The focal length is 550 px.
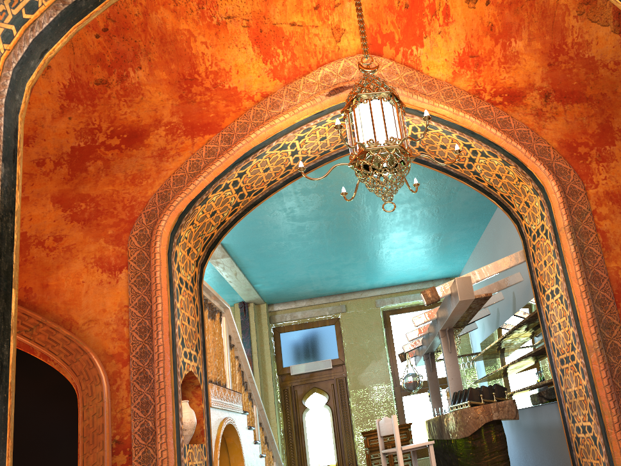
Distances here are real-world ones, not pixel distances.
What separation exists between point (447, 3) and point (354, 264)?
6198 mm

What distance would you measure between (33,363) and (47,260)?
1.18m

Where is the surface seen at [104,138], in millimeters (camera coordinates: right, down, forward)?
(-1830, -835, 5603)

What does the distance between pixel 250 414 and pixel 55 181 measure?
171 inches

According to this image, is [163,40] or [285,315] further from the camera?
[285,315]

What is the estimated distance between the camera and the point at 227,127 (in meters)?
5.54

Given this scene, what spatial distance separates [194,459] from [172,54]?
3666 millimetres

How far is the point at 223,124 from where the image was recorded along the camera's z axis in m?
5.58

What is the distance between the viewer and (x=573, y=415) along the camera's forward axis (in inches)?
195

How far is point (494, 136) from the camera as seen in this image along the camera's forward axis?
5.24m

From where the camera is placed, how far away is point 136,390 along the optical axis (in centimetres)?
473

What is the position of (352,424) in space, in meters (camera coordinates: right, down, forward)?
(0.96, 4.25, 11.94)

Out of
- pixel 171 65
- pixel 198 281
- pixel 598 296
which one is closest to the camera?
pixel 598 296

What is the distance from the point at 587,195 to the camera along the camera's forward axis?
4958 mm

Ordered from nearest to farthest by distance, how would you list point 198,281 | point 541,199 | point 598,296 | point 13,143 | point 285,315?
point 13,143 < point 598,296 < point 541,199 < point 198,281 < point 285,315

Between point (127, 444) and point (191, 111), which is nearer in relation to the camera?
point (127, 444)

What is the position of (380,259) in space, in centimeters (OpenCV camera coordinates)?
(136, 52, 1076)

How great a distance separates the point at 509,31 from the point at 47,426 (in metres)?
5.75

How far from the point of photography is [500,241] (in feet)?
29.2

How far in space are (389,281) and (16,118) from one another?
9.82 metres

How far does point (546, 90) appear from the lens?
17.7 ft

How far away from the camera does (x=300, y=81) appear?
551cm
